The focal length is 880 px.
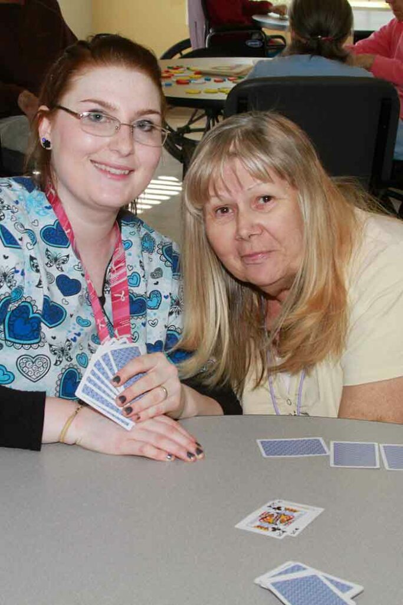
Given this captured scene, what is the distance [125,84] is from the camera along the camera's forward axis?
70.6 inches

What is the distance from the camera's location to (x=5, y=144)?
14.6 feet

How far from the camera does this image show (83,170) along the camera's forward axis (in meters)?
1.77

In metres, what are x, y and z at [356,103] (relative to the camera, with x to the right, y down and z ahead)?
(0.61, -0.78, 3.46)

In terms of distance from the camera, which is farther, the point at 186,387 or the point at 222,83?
the point at 222,83

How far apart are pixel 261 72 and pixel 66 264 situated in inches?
96.8

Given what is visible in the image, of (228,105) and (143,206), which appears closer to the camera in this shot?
(228,105)

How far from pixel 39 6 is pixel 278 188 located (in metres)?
3.59

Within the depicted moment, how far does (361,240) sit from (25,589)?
1.07 meters

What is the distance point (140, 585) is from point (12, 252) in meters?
0.84

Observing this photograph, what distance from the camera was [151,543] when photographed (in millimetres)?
1139

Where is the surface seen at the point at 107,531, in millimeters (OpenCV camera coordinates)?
(-125, 305, 1169)

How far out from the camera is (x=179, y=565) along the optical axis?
1.09 meters

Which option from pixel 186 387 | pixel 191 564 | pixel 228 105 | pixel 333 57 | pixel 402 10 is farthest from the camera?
pixel 402 10

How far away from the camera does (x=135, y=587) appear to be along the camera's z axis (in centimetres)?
104

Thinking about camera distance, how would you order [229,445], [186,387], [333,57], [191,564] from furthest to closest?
[333,57] > [186,387] > [229,445] > [191,564]

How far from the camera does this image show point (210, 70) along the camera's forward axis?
4.77 meters

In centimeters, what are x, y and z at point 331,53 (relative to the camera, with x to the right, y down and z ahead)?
(59, -113, 398)

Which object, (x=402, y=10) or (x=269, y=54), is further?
(x=269, y=54)

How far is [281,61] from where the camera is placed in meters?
3.96

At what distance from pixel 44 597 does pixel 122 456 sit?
41 cm

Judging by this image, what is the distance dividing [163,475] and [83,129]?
0.76m

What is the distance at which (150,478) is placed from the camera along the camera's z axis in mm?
1338
